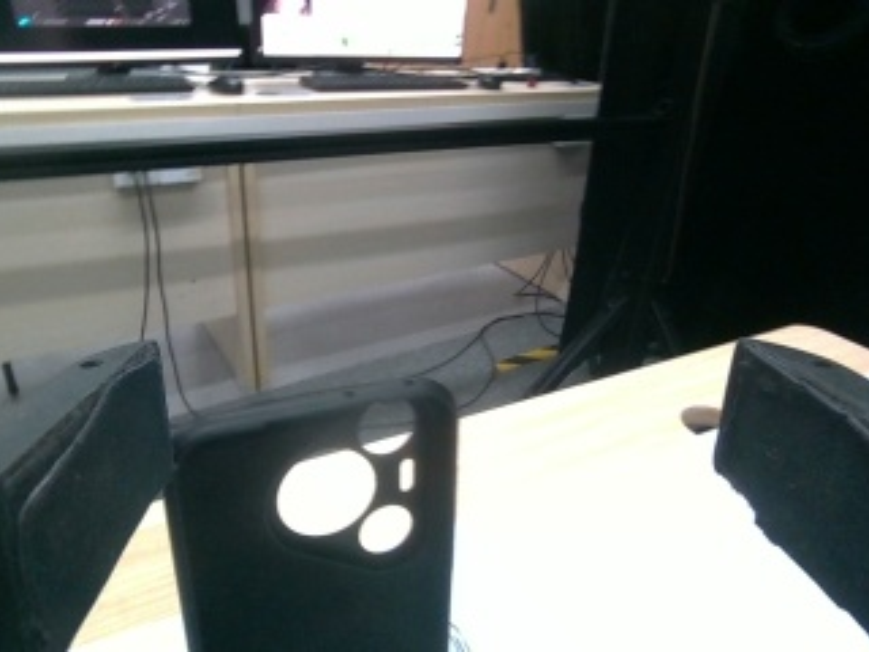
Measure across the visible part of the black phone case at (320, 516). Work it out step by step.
True span: about 7.8 cm
Edge pixels: (169, 516), (452, 516)
Span in the image = 452 - 169 = 283 px
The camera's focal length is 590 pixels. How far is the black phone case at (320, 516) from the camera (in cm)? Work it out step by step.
Distance from the camera = focal length * true span / span in the image = 590 * 7.8 / 283 = 16.3 cm
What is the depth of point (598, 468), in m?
0.373
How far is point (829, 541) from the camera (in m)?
0.073
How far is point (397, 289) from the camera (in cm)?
218.3
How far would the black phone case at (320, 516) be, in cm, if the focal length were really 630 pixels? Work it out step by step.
Distance from the camera = focal length * true span / span in the image = 630 * 7.8 / 283 = 17.4 cm
